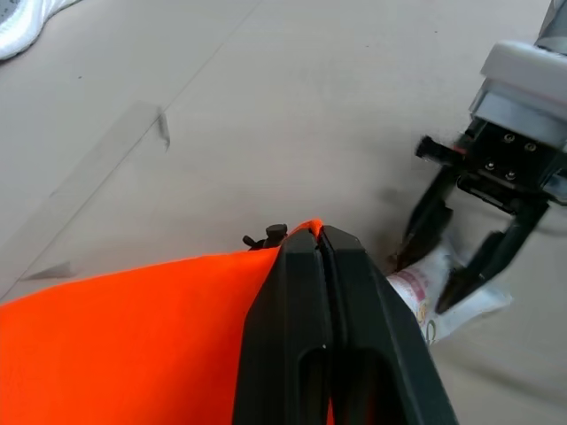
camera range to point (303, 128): 282 millimeters
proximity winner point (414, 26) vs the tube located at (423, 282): the tube located at (423, 282)
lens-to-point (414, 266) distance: 191 millimeters
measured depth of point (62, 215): 236 millimeters
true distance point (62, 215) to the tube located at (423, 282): 233 millimeters
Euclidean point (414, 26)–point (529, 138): 279 millimeters
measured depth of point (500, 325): 184 millimeters
